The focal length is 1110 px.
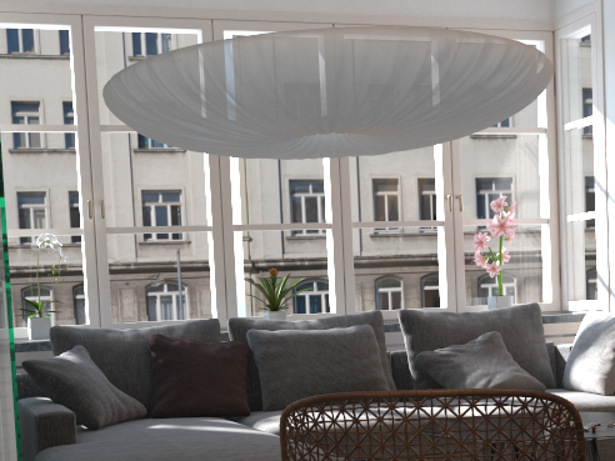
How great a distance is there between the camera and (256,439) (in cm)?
397

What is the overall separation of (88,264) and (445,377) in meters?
1.95

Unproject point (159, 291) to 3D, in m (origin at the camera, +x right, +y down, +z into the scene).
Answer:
(-7.96, 3.29, 59.44)

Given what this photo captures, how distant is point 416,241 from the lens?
55576mm

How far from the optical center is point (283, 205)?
56.9 meters

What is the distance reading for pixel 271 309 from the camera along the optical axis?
590 cm

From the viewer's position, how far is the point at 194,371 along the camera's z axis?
507 centimetres

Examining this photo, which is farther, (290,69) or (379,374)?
(379,374)

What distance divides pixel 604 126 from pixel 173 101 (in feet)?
11.8

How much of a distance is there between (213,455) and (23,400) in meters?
1.68

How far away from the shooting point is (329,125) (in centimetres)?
342

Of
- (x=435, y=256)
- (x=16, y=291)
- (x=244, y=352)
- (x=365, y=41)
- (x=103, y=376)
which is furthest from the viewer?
(x=16, y=291)

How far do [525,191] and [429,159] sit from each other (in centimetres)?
498

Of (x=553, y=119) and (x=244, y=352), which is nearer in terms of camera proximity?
(x=244, y=352)

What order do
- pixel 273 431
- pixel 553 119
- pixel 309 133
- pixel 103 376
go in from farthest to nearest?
1. pixel 553 119
2. pixel 103 376
3. pixel 273 431
4. pixel 309 133

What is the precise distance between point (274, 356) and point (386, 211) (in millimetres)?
50961

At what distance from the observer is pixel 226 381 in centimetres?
509

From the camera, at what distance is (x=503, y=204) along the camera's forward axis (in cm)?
631

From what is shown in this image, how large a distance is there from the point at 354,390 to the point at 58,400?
1.43 m

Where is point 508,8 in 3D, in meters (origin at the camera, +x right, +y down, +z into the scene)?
(1.16, -1.27, 6.72)

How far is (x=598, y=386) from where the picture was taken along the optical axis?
5.23m

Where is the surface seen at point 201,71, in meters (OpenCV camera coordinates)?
(-0.30, -0.44, 3.19)

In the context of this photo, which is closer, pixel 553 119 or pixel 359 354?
pixel 359 354
